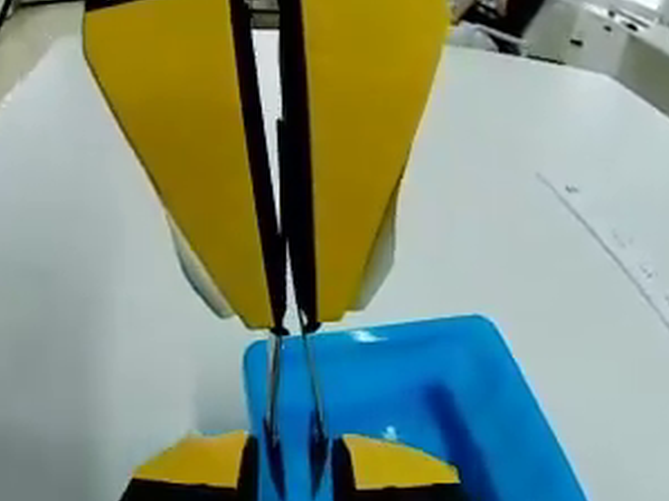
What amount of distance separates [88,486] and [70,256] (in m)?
0.163

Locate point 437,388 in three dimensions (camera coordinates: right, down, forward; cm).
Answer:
(5.6, 7.5, 24.6)

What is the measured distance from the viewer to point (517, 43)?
77.66 inches

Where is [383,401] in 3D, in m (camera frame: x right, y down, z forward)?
(0.026, 0.079, 0.239)

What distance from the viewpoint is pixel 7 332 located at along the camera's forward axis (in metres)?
0.225

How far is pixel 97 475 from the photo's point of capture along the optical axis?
0.181m

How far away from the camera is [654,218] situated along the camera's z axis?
45.0cm

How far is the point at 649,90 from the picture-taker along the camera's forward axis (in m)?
2.350

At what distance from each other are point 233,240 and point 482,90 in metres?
0.676

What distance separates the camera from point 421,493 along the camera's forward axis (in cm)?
8.1

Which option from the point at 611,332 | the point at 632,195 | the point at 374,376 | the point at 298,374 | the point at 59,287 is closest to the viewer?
the point at 298,374

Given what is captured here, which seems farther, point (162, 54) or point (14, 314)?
point (14, 314)

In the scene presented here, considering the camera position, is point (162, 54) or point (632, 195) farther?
point (632, 195)

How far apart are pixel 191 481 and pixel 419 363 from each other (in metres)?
0.169

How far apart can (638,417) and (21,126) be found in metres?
0.589

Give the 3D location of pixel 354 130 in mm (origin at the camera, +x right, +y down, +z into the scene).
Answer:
(3, -16, 61)

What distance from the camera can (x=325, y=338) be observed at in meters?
0.205

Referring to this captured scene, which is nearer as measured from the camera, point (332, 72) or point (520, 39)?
point (332, 72)

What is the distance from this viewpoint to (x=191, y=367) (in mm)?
239

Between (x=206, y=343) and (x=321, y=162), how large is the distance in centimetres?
21.3

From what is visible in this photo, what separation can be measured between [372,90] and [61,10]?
4.612 meters

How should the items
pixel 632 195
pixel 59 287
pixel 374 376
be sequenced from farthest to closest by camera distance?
pixel 632 195 > pixel 59 287 > pixel 374 376

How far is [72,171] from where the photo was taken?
0.354 meters
